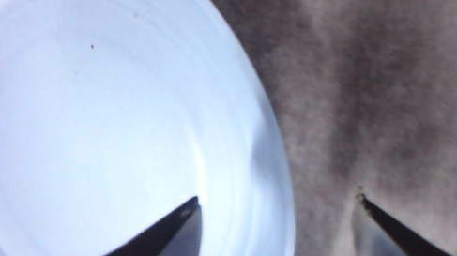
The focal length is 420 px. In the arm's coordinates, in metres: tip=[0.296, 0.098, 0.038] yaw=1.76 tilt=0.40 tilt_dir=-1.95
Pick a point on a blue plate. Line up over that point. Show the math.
Blue plate: at (91, 89)
Where the gripper would land: (287, 220)
Error right in the picture ~ -0.083 m
Error up in the picture ~ 0.036 m
Picture right, in the arm's axes = (cos(yaw), sin(yaw)) = (cos(1.76), sin(1.76)) = (-0.188, 0.982)
Picture up, in the arm's axes = (-sin(yaw), cos(yaw)) = (-0.982, -0.188)
Move = error right * picture right + error up * picture up = -0.083 * (-0.188, 0.982) + 0.036 * (-0.982, -0.188) = (-0.020, -0.088) m
New position = tip + move = (0.296, 0.098) + (-0.020, -0.088) = (0.276, 0.010) m
Distance to move = sqrt((-0.020)**2 + (-0.088)**2) = 0.090 m
Lined up before moving (within 0.02 m)? 0.090 >= 0.02, so no
